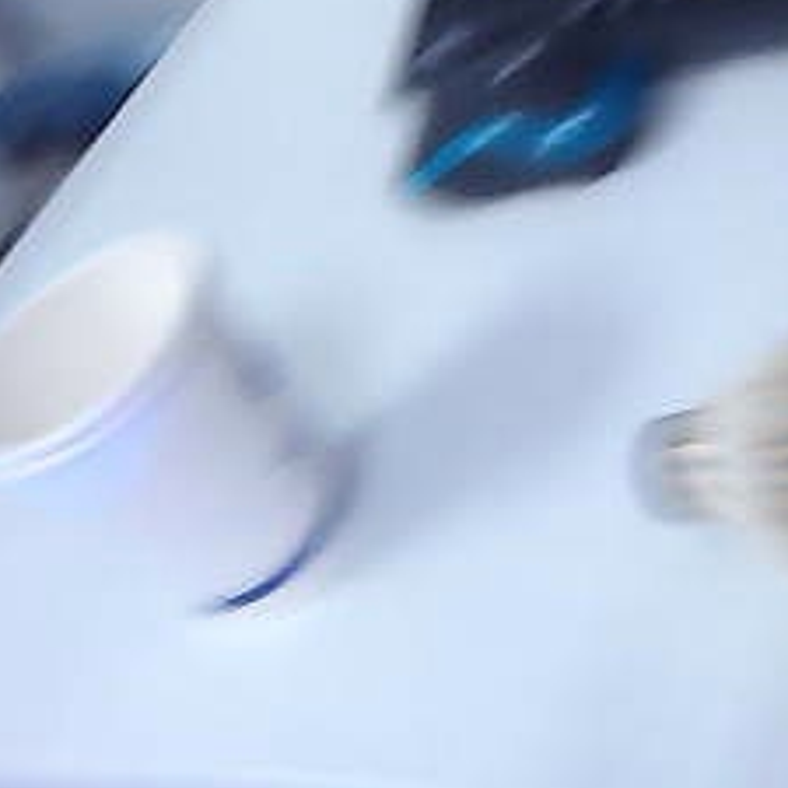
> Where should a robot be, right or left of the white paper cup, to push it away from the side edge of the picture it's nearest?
left
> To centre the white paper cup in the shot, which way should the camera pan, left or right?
left
